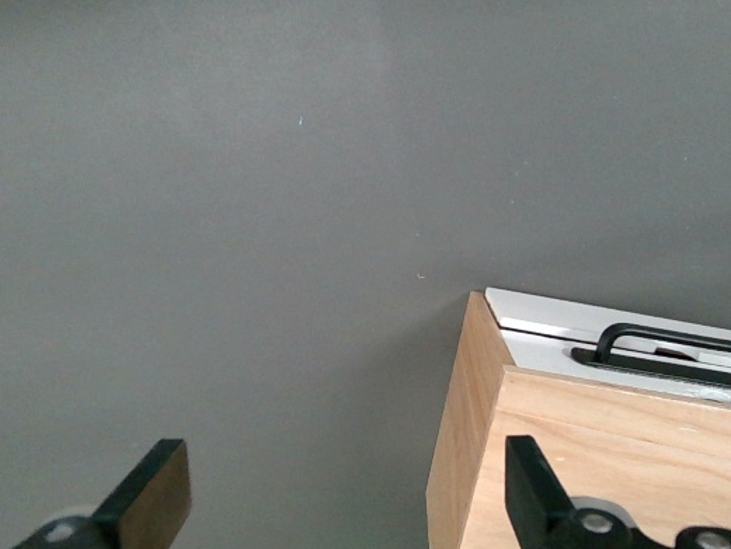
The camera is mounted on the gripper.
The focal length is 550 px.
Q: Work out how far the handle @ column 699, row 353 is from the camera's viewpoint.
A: 45.5 cm
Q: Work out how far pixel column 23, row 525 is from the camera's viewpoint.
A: 70.7 cm
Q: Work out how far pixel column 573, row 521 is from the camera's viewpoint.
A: 10.6 cm
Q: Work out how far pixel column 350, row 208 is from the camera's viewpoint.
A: 57.9 cm
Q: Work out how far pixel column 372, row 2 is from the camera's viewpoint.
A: 52.8 cm
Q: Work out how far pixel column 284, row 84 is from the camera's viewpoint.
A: 55.4 cm
